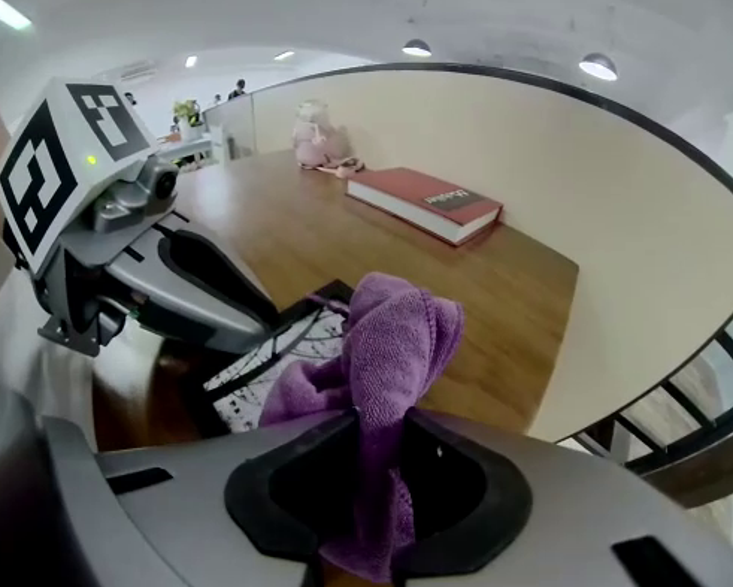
How far away does the point at (242, 139) sit from the point where this was shot?
About 121.4 centimeters from the camera.
How far away from the viewer does the point at (233, 229) sit?
It's about 31.1 centimeters away.
Does the point at (388, 499) appear closer to the camera than the point at (466, 275) in this picture? Answer yes or no.
yes
What's the range from the camera to the point at (554, 411)?
41.7 centimeters.
50 centimeters — is the point at (439, 220) closer than that to the camera? Answer yes or no.
yes
Depth reading at the point at (336, 138)?
About 54.7 centimeters from the camera.
